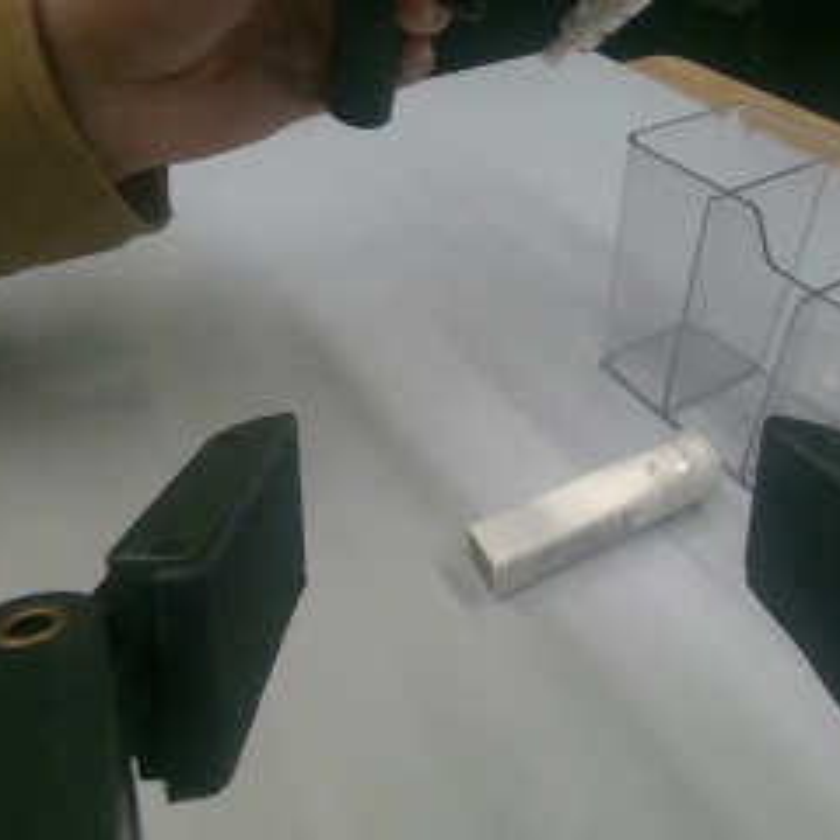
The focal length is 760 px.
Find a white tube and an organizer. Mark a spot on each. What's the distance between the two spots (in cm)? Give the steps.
White tube: pixel (575, 519), depth: about 24.4 cm
Organizer: pixel (827, 295), depth: about 23.4 cm
Gap in the image plane: about 10.4 cm
Depth gap = 24.4 - 23.4 = 1.0 cm
Total distance = sqrt(gap in the image plane^2 + depth gap^2) = sqrt(10.4^2 + 1.0^2) = 10.4 cm
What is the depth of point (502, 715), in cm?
21.8
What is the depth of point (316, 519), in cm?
27.2
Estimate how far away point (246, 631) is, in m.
0.08
